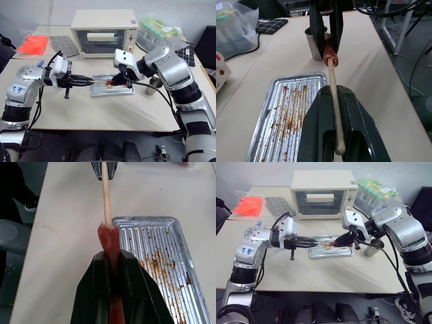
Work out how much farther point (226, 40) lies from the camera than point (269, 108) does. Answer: Along the optical axis, point (226, 40) is offset behind point (269, 108) by 177 millimeters.
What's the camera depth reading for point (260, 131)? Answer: The camera is separated from point (260, 131) by 245 millimeters.
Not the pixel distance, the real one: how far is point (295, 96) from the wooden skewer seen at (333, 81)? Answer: The Euclidean distance from point (295, 96) to the wooden skewer seen at (333, 81) measures 214 millimeters.
